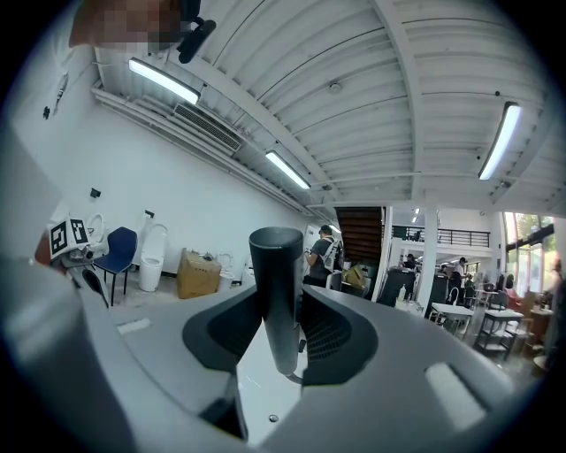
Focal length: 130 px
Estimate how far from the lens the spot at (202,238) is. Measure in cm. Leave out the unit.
257
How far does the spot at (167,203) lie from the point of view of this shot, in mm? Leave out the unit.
2056
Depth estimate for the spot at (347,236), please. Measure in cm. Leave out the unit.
425
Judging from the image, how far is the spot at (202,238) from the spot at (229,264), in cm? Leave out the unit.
81
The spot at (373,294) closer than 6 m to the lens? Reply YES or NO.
YES
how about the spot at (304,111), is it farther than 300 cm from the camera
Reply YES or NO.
NO
